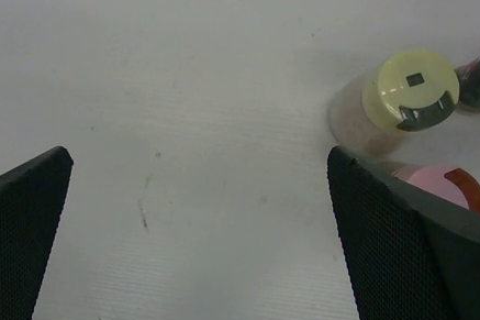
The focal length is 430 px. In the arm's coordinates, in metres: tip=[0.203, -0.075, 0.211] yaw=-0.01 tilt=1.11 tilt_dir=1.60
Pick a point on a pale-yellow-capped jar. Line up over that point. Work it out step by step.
Pale-yellow-capped jar: at (403, 97)
Going straight down, the gripper lands at: (224, 206)
Error right in the picture ≈ 0.108 m
Error up in the picture ≈ 0.055 m
Picture right, in the arm's axes = (cos(yaw), sin(yaw)) = (cos(-0.01), sin(-0.01)) = (1.000, -0.010)
Picture up, in the arm's axes = (-sin(yaw), cos(yaw)) = (0.010, 1.000)
Move = error right × picture right + error up × picture up = 0.108 × (1.000, -0.010) + 0.055 × (0.010, 1.000) = (0.109, 0.054) m
Goal = tip + move = (0.203, -0.075) + (0.109, 0.054) = (0.312, -0.021) m
Distance to move = √(0.109² + 0.054²) = 0.122 m
Lined up already (within 0.02 m)? 0.122 ≥ 0.02, so no
